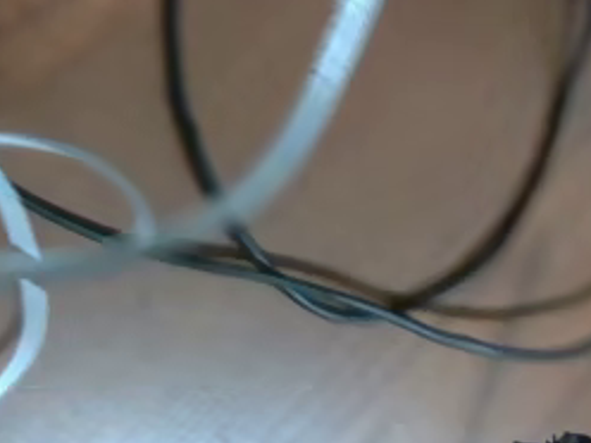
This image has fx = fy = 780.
Query: Tell me how far into the scene pixel column 496, row 222 sits, measured from the camera.
(A) 208 millimeters (B) 330 millimeters
Result: B
Query: Pixel column 277, row 20 — depth?
(A) 287 millimeters (B) 574 millimeters
Result: A
Query: How far is pixel column 144, row 5 from me, looking through this camera?
(A) 135 millimeters (B) 264 millimeters
Result: B
Query: What's the length of the vector from pixel column 585, row 170 to pixel column 549, row 372?
(A) 18 millimeters (B) 87 millimeters (C) 190 millimeters (D) 40 millimeters
Result: B
Query: In this picture, how far from the camera is pixel column 518, row 103?
(A) 337 millimeters (B) 529 millimeters (C) 831 millimeters
Result: A
